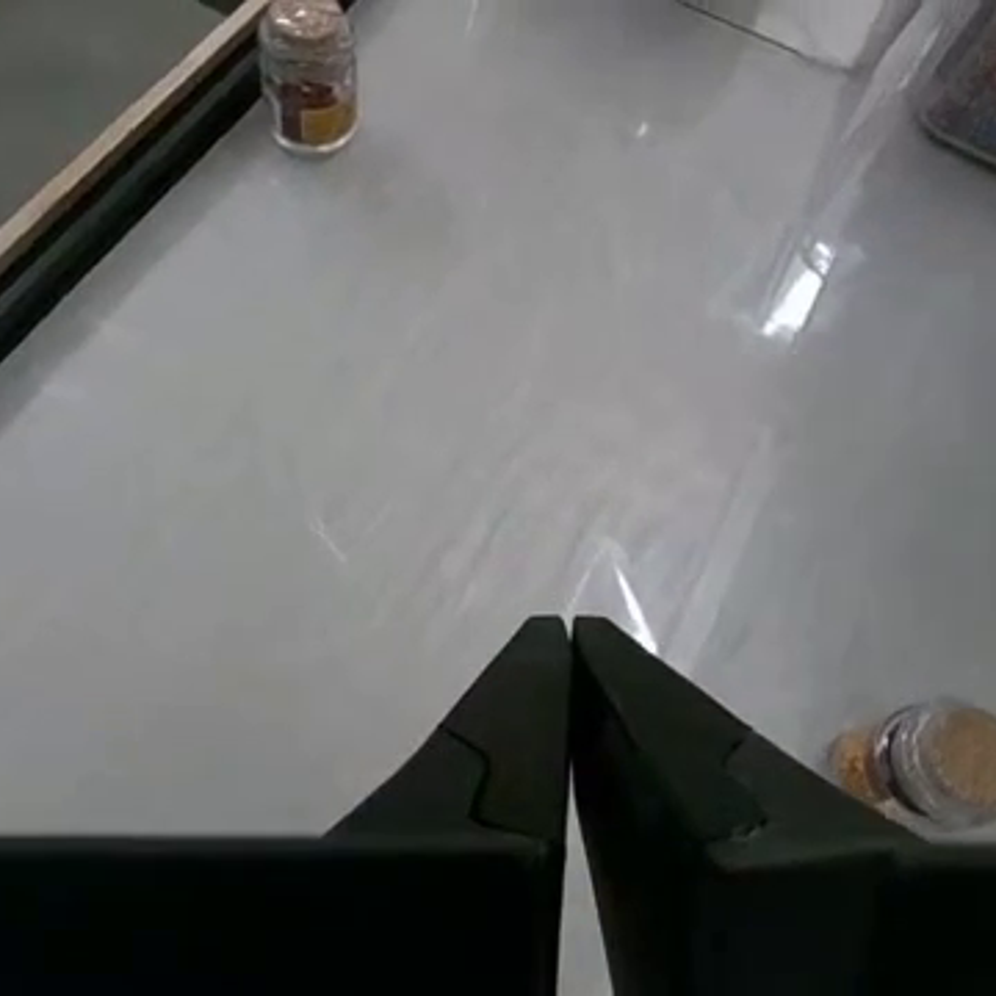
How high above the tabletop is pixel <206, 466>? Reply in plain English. It's 0.000 m up.
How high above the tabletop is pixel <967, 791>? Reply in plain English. Its height is 0.058 m.
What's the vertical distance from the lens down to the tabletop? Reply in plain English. It's 0.318 m up.
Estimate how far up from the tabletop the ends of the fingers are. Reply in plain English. I'd estimate 0.212 m.
